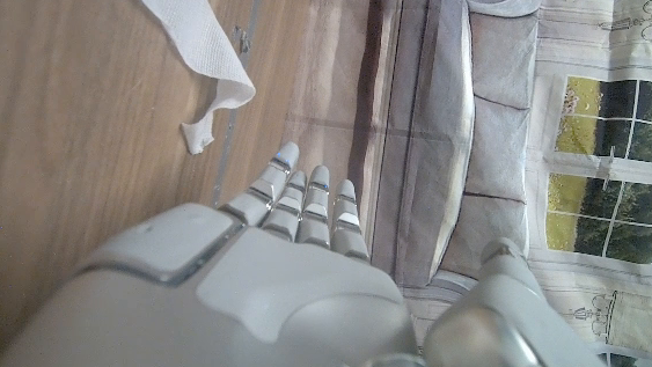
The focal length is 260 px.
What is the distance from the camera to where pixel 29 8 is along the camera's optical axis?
95 millimetres

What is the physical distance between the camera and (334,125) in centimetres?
54.2

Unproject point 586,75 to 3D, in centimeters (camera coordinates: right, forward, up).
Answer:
(55.2, 52.2, 21.1)

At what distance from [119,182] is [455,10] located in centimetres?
62.0

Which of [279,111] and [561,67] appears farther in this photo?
[561,67]

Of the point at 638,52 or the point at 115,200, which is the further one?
the point at 638,52

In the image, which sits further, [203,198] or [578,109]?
[578,109]

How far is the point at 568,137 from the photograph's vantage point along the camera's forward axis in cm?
52.6

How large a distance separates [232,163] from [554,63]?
2.218 feet

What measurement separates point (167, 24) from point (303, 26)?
1.417 feet

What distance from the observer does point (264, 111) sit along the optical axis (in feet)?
1.277

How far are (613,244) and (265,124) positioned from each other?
73.8cm

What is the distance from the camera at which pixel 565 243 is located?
54.0 centimetres

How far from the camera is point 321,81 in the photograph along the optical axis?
545 mm

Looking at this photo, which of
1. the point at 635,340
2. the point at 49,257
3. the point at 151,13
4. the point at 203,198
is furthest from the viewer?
the point at 635,340

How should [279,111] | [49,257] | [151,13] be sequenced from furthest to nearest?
1. [279,111]
2. [151,13]
3. [49,257]

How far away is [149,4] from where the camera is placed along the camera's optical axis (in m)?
0.143

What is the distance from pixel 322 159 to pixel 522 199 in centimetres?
42.5

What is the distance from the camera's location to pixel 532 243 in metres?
0.517

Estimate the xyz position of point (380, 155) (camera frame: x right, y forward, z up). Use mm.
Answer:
(115, 534, 54)

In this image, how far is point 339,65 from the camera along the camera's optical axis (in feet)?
1.780

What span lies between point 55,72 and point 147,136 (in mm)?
59

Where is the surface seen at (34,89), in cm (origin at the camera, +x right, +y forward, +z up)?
(-11.0, 10.1, 3.3)
